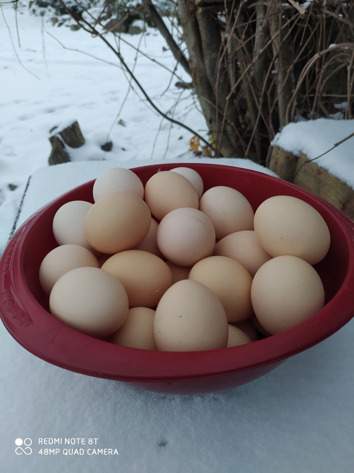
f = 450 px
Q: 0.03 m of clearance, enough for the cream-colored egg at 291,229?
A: Nope.
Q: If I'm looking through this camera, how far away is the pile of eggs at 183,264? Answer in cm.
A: The pile of eggs at 183,264 sits about 34.4 cm away.
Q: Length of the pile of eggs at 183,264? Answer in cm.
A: close to 19.5 cm
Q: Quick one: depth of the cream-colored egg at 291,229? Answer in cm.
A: I'd say 32.0 cm.
